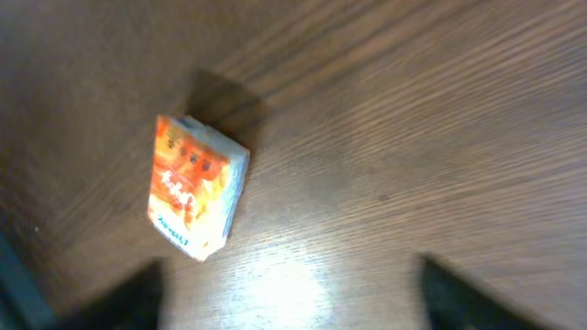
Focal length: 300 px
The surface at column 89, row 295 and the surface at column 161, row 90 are 276 millimeters apart.
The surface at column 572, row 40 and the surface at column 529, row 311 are 112 millimeters apart.
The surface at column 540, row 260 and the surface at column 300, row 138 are 118 millimeters apart.
